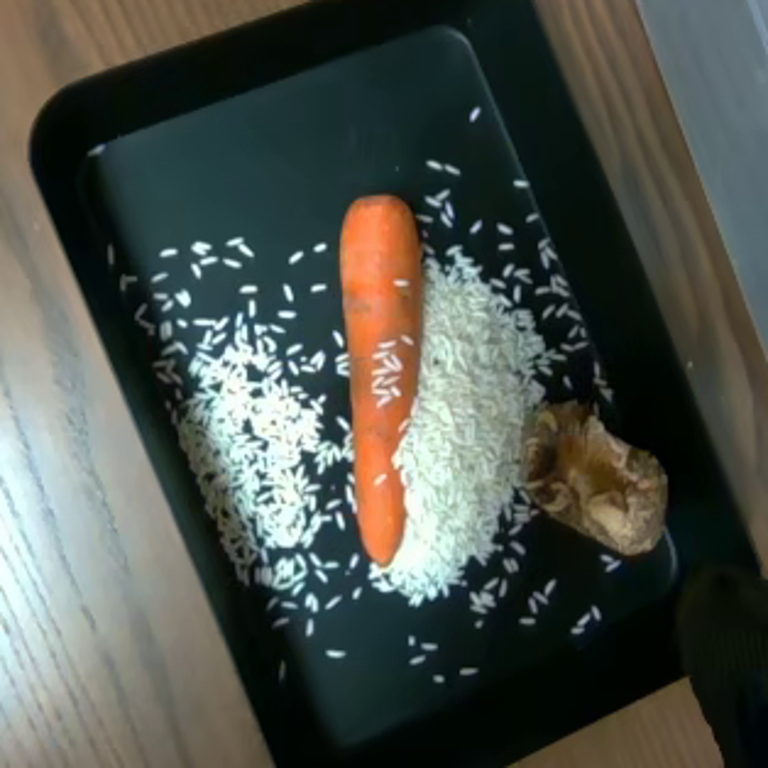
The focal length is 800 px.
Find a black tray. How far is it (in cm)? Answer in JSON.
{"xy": [294, 116], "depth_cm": 31.3}
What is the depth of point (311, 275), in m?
0.31
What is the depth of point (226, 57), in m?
0.29
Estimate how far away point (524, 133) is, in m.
0.32
